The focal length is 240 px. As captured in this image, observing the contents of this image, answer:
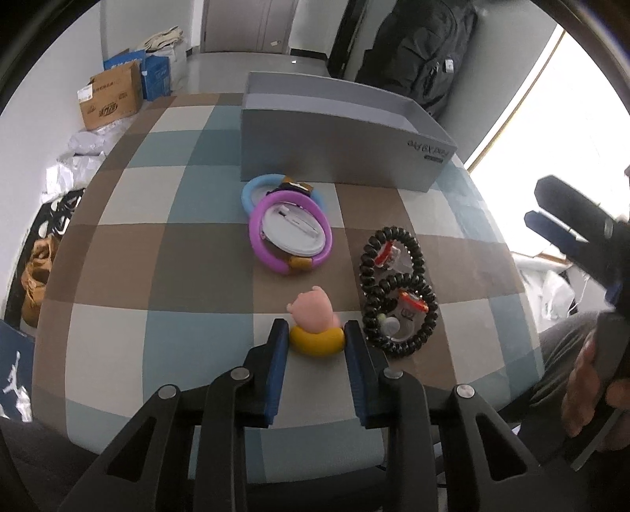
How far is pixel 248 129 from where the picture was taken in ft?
0.441

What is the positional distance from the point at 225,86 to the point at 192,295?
149.7 centimetres

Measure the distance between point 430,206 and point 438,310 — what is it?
0.355ft

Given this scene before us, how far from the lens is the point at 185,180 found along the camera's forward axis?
162 mm

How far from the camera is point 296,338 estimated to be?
113 millimetres

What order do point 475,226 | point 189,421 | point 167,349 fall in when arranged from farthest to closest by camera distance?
point 475,226, point 167,349, point 189,421

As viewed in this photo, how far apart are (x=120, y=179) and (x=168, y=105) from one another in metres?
0.144

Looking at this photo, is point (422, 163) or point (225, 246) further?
point (422, 163)

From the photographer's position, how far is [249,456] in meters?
0.090

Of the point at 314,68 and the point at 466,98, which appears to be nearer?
the point at 466,98

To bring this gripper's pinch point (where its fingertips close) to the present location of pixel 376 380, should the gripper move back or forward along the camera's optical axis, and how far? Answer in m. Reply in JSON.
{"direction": "back", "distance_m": 0.055}

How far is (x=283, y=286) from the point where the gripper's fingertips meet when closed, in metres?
0.032

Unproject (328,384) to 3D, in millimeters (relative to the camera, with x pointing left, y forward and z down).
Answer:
(-7, 118, 61)

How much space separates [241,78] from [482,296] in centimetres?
168.8

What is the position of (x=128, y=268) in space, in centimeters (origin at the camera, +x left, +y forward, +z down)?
(11.7, 12.0, -0.1)

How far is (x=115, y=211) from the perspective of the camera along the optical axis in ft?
0.440

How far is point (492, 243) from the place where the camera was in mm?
211

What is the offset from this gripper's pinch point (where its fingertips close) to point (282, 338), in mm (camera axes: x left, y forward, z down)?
(14, -28, -5)

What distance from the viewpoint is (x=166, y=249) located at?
0.133 metres

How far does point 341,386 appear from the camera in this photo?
0.119 meters

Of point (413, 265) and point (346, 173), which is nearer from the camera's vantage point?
point (413, 265)

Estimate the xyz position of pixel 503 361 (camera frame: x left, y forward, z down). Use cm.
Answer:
(-15.9, 14.6, 7.8)

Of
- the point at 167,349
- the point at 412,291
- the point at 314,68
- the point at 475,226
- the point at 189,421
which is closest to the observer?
the point at 189,421

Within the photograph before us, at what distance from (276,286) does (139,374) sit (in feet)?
0.312

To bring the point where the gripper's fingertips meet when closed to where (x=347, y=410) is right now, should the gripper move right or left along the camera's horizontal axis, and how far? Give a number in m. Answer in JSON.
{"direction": "right", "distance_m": 0.018}

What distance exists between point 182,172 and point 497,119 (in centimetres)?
48.6

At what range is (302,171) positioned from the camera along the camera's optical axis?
176 millimetres
